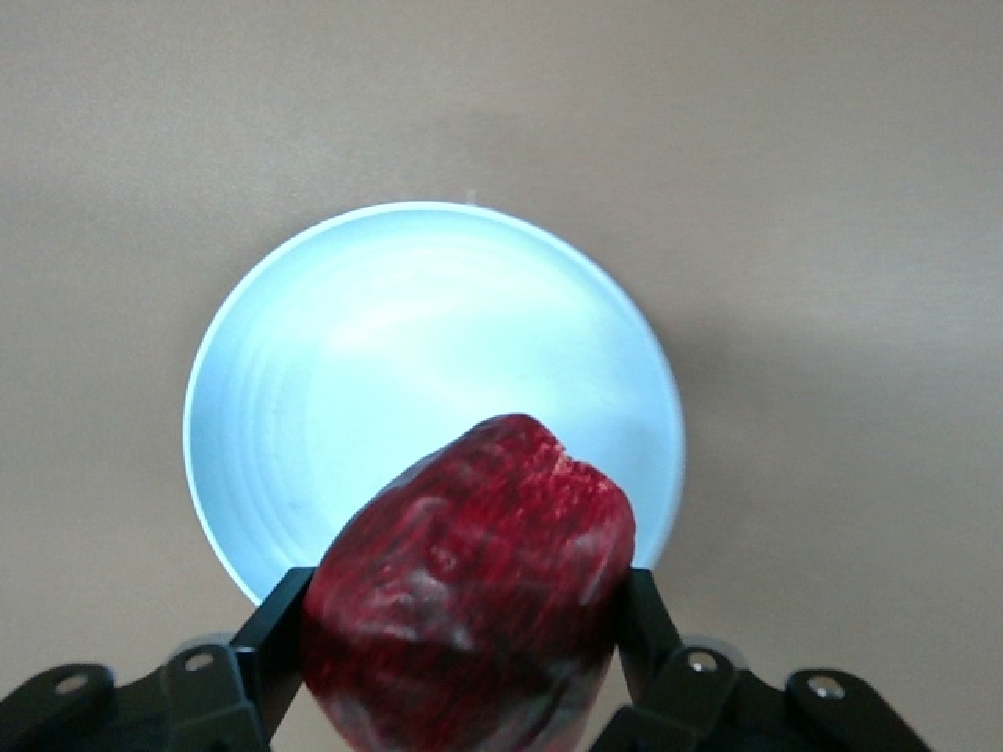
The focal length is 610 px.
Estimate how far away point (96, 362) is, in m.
0.268
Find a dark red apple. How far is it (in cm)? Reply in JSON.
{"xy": [458, 607], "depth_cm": 11.1}
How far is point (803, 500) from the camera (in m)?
0.269
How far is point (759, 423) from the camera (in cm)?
26.3
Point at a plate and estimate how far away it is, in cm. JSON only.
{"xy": [398, 325], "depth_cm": 25.2}
